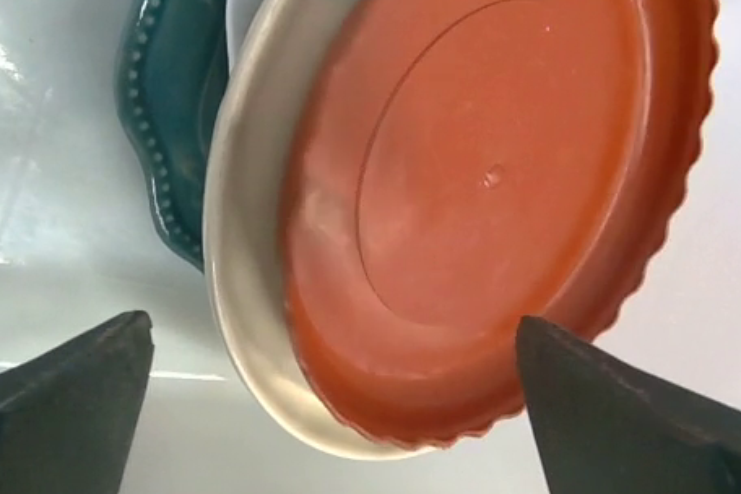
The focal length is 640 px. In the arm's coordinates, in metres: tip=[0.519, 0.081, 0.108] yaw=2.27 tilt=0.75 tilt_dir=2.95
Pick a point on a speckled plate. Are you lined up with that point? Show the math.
Speckled plate: at (173, 78)
Where the gripper would land if it went straight down: (294, 299)
Error right in the picture ≈ -0.010 m
Error up in the picture ≈ 0.050 m
Picture right, in the arm's axes = (cos(yaw), sin(yaw)) = (cos(2.27), sin(2.27)) = (-0.644, 0.765)
Picture up, in the arm's axes = (-sin(yaw), cos(yaw)) = (-0.765, -0.644)
Move = error right × picture right + error up × picture up = -0.010 × (-0.644, 0.765) + 0.050 × (-0.765, -0.644) = (-0.032, -0.040) m
Target = tip + move = (0.519, 0.081) + (-0.032, -0.040) = (0.487, 0.041) m
Distance to move = √((-0.032)² + (-0.040)²) = 0.051 m
Lined up (within 0.02 m)? 0.051 ≥ 0.02, so no
